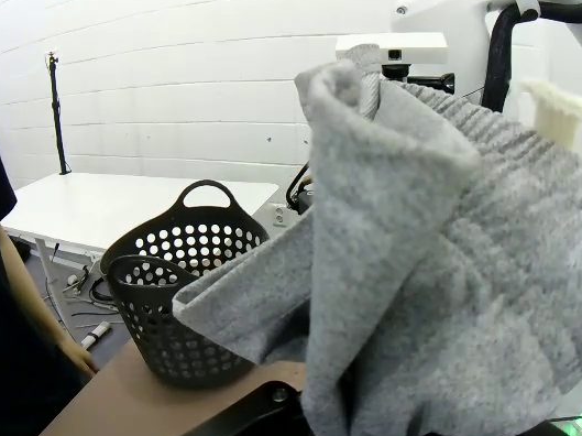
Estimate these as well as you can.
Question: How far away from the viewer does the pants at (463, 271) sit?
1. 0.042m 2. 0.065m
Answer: 2

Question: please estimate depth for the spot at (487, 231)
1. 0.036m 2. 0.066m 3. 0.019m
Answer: 2

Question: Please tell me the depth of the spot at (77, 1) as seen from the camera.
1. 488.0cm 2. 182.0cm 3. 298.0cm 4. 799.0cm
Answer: 2

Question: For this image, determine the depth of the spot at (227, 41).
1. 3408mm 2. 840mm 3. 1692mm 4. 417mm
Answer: 3

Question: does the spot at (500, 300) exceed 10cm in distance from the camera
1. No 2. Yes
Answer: 1

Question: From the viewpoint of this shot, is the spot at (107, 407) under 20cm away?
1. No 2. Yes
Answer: 1

